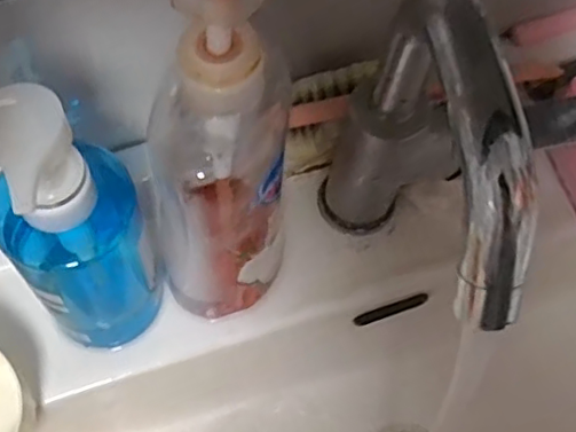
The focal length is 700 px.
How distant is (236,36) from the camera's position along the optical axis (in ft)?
0.899

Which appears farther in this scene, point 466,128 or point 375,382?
point 375,382

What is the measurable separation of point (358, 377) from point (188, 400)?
0.134 metres

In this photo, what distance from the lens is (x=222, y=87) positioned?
0.912ft

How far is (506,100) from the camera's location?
25.7 centimetres

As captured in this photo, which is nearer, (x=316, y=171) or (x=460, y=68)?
(x=460, y=68)

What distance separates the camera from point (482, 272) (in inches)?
10.21

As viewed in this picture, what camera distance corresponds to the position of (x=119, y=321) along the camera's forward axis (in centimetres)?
39.0

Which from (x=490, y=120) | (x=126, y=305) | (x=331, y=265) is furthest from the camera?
(x=331, y=265)

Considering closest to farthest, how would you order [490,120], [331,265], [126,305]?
[490,120]
[126,305]
[331,265]

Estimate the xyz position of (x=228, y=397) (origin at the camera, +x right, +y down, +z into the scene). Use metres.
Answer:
(-0.046, 0.140, 0.526)

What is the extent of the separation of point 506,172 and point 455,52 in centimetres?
5.0

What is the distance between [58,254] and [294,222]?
17.1 centimetres

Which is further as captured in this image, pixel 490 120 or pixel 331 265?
pixel 331 265

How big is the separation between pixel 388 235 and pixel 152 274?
156 mm

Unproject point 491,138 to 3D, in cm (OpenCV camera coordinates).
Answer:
(6.9, -2.6, 25.2)

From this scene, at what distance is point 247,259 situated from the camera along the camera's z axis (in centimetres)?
37.0

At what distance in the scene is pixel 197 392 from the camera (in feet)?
1.702

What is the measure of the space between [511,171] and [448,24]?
2.45 inches

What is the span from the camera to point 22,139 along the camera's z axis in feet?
0.829

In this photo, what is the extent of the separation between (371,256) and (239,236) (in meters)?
0.126

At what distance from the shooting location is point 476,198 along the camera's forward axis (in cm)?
25.4

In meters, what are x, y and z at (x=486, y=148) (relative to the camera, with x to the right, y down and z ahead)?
(0.067, -0.022, 0.252)
